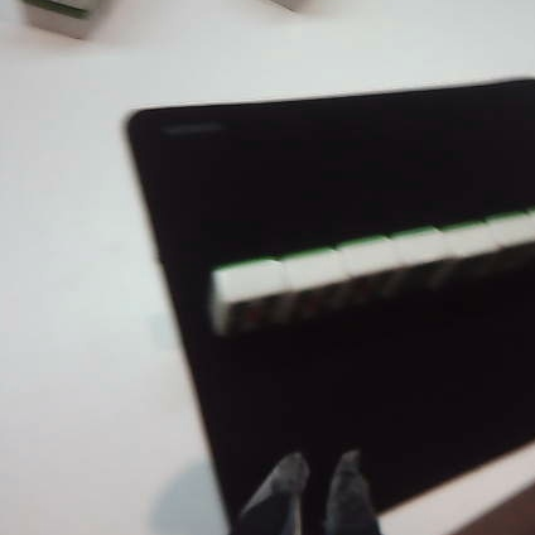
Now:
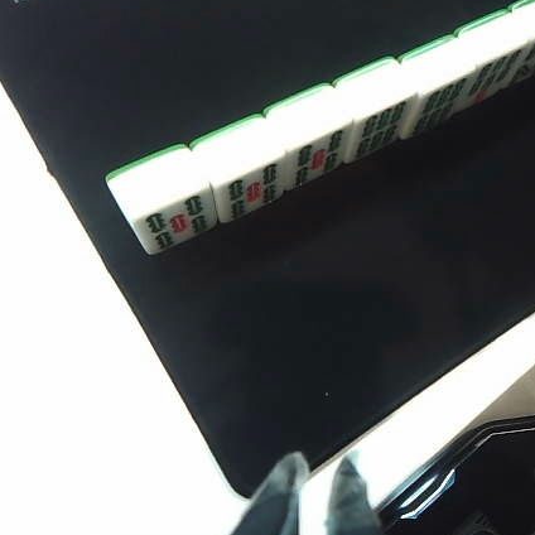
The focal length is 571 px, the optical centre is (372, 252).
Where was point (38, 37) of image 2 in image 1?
[176, 161]
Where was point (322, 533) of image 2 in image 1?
out of view
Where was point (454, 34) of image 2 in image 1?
[484, 221]
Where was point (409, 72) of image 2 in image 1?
[447, 241]
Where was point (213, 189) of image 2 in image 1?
[290, 293]
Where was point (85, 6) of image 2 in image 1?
[215, 147]
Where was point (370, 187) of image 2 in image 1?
[400, 321]
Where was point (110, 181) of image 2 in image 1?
[215, 271]
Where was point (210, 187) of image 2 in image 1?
[287, 291]
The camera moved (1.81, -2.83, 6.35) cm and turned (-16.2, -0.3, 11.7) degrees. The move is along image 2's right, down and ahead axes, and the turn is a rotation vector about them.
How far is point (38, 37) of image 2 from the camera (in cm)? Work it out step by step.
In image 1: (176, 161)
Lens distortion: small
Without the rotation = (176, 161) rotated by (16.2, 0.3, -11.7) degrees = (131, 31)
Shift in x = 131 − 38 = 93 px
Pixels from centre = 131 − 372 = -241 px
Depth = (focal length × move right − pixels from centre × move ahead) / shift = (571 × 1.81 − (-241) × 6.35) / 93 = (1033.51 − (-1530.35)) / 93 = 2563.86 / 93 = 27.6 cm
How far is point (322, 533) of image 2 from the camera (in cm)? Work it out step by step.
In image 1: out of view, so can't triangulate
Estimated depth ≈ 23.3 cm
